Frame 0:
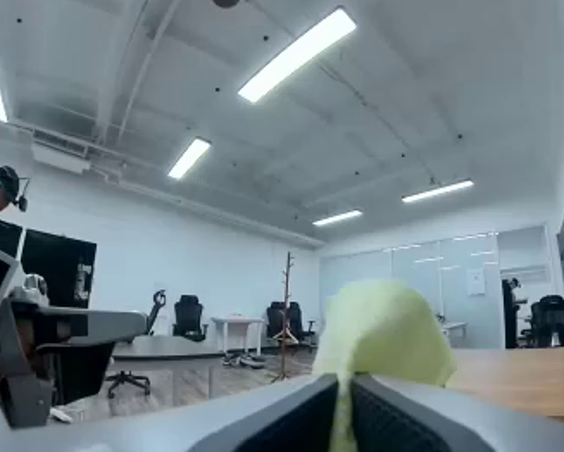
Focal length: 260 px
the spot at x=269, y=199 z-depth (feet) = 21
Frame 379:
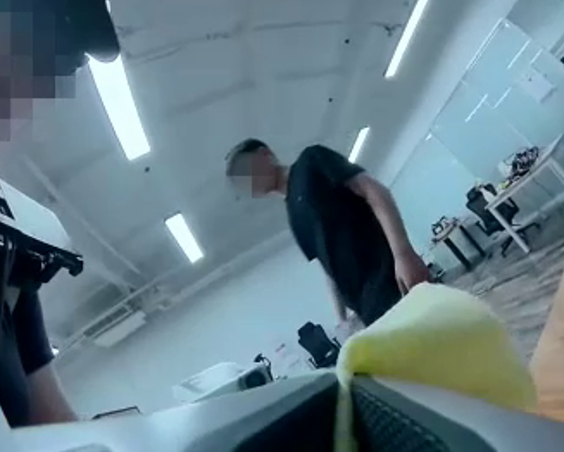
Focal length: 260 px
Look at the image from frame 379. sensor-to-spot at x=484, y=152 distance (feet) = 11
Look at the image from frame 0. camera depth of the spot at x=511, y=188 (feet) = 12
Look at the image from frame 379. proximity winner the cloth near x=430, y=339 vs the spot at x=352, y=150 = cloth near x=430, y=339
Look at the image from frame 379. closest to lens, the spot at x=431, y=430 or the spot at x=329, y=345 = spot at x=431, y=430
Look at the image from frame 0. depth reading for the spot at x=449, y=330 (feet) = 9
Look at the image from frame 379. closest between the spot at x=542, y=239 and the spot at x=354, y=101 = spot at x=542, y=239
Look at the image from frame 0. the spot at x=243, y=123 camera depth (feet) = 13
